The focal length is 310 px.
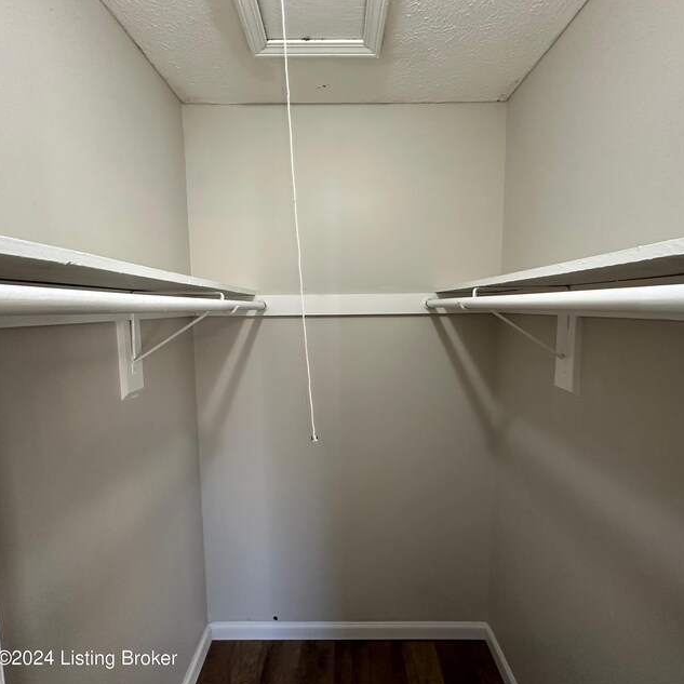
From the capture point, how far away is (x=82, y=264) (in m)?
0.40

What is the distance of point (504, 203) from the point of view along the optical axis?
1251mm

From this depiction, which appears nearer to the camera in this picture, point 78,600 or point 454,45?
point 78,600

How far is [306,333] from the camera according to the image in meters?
1.29

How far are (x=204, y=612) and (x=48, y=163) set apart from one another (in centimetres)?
168

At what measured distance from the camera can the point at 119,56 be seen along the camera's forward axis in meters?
0.86

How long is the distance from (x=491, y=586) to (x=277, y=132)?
207cm

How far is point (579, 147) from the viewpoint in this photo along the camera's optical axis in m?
0.84

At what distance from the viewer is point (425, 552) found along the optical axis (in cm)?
135

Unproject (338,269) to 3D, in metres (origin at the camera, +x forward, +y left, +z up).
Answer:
(1.28, 0.01, 0.29)

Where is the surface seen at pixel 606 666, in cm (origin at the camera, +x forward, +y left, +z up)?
(75, -64, -78)

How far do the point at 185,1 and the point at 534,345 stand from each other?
1389 millimetres

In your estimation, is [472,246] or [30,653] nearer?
[30,653]

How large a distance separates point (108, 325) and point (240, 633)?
1439 mm

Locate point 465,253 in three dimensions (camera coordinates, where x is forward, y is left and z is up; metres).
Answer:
(1.28, -0.50, 0.36)

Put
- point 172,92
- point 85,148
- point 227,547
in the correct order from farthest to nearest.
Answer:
point 227,547 → point 172,92 → point 85,148

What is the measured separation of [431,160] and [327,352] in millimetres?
867

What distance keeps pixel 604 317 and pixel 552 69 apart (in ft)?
2.56

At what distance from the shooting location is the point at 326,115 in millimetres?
1218

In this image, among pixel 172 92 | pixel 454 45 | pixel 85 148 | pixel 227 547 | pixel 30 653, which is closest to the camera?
pixel 30 653

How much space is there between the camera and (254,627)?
1.36 m

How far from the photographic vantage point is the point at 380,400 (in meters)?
1.32
